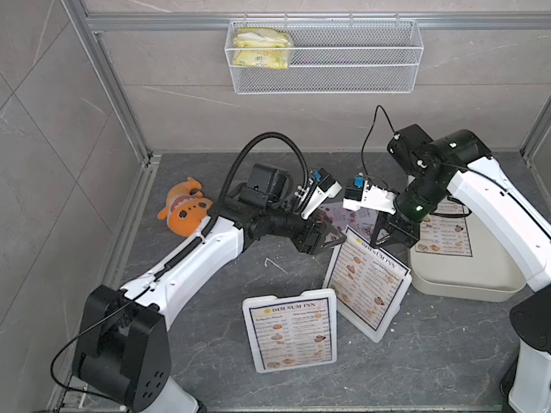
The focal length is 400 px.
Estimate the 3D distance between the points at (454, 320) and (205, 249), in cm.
62.6
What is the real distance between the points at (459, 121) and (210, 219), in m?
0.870
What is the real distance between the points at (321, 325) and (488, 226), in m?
0.376
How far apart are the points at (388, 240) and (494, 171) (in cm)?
24.4
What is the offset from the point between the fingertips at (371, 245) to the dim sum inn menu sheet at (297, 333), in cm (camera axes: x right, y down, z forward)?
-14.0, 16.8, 0.8
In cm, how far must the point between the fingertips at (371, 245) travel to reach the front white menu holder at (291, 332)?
22.6
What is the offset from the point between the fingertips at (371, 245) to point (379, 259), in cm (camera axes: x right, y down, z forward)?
1.4, 2.6, 0.3
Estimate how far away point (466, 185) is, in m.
0.549
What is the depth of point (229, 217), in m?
0.609
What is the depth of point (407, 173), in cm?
67.7
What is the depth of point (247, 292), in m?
0.950
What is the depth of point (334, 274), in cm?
87.0
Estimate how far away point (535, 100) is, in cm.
113.1
